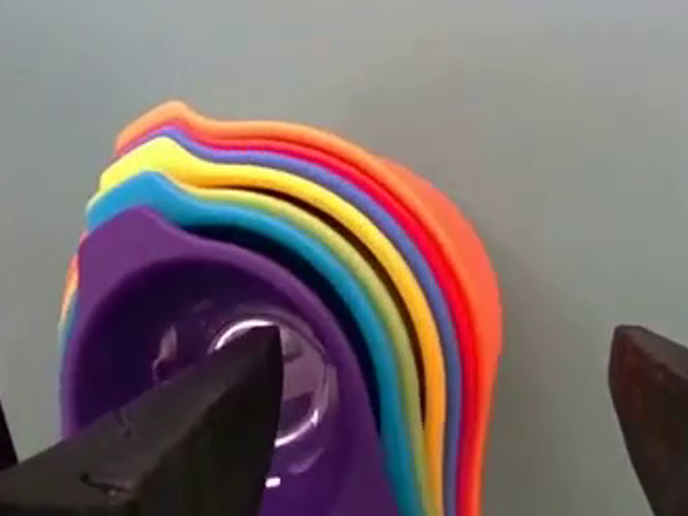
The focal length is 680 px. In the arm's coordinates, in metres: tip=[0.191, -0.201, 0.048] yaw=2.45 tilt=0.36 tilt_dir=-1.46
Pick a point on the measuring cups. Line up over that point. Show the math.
Measuring cups: at (323, 418)
Where the gripper would land: (449, 354)
Gap right in the image ≈ -0.023 m
Gap up in the image ≈ -0.014 m
Image right, in the arm's axes = (cos(yaw), sin(yaw)) = (cos(2.45), sin(2.45)) = (-0.770, 0.638)
Image up, in the arm's axes = (-sin(yaw), cos(yaw)) = (-0.638, -0.770)
Move = gap right · image right + gap up · image up = -0.023 · (-0.770, 0.638) + (-0.014) · (-0.638, -0.770) = (0.027, -0.004) m
Target = tip + move = (0.191, -0.201) + (0.027, -0.004) = (0.218, -0.205) m
Length of the move = √(0.027² + (-0.004)²) = 0.027 m
Lined up before moving (within 0.02 m)? 0.027 ≥ 0.02, so no
